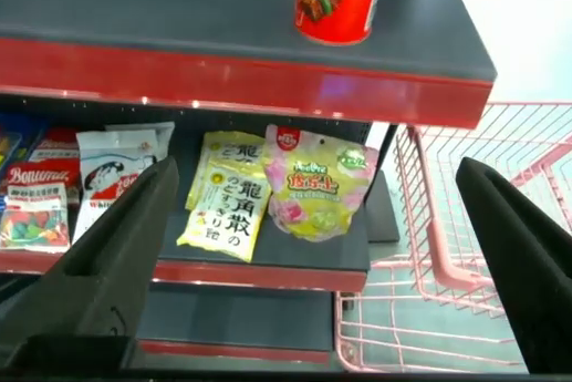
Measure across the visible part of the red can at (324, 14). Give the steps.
Physical size ≈ 5.8 cm
Edges: (295, 14), (371, 14)
Size in pixels = 371 − 295 = 76 px
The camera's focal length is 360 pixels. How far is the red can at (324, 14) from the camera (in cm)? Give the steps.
Distance from the camera = focal length × physical size ÷ size in pixels = 360 × 5.8 ÷ 76 = 27.5 cm
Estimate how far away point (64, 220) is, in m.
0.62
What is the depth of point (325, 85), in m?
0.28
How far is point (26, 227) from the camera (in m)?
0.61
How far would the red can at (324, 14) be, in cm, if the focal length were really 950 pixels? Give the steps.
Distance from the camera = focal length × physical size ÷ size in pixels = 950 × 5.8 ÷ 76 = 72.5 cm
